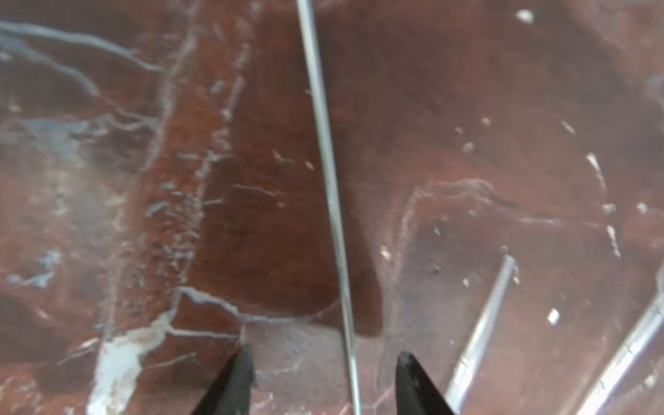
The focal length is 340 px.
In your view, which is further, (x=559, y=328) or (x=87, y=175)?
(x=559, y=328)

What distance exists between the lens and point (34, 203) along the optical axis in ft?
0.225

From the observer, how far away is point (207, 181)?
0.076 meters

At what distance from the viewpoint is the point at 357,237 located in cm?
9.3

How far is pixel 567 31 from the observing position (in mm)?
85

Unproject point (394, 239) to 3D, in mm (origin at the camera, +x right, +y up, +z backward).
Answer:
(17, -8, -96)

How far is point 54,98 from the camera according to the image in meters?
0.062

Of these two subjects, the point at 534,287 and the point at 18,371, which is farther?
the point at 534,287

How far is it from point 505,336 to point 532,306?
0.54 inches

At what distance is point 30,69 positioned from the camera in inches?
2.34

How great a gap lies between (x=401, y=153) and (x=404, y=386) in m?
0.054

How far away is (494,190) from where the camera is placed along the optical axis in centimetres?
9.8

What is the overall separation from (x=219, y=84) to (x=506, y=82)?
0.232 feet

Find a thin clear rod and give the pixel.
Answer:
(318, 115)

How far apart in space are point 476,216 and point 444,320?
3.5 centimetres

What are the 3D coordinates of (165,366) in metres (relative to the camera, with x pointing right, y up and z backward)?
(-0.045, -0.039, -0.092)

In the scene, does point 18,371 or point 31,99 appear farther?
point 18,371

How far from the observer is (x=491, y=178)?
3.80 inches
